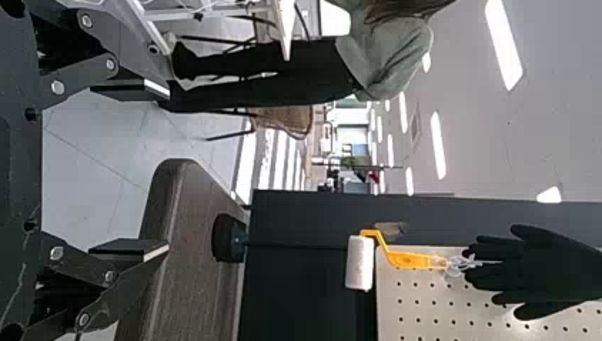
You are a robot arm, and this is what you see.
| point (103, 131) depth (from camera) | 1.166 meters |
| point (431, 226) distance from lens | 0.598 meters |
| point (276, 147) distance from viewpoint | 3.690 meters |
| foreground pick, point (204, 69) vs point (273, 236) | point (273, 236) |
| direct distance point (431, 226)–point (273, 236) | 0.308 meters |
